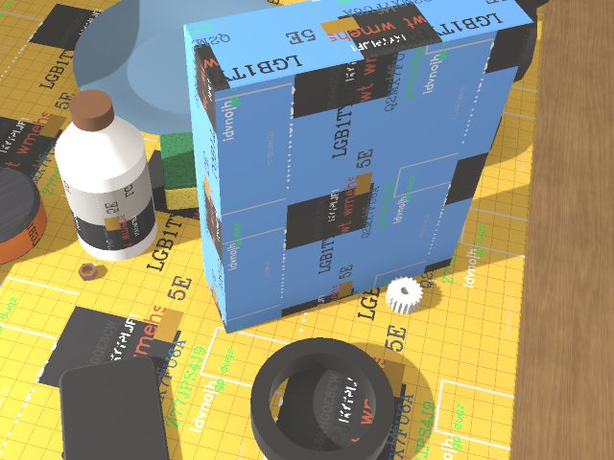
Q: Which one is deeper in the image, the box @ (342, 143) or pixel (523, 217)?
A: When pixel (523, 217) and the box @ (342, 143) are compared by camera distance, the farther is pixel (523, 217).
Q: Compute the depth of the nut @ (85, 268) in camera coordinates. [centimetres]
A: The nut @ (85, 268) appears at a camera distance of 63.4 cm.
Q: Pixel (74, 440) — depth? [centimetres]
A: The distance from the camera to pixel (74, 440) is 53.9 cm.
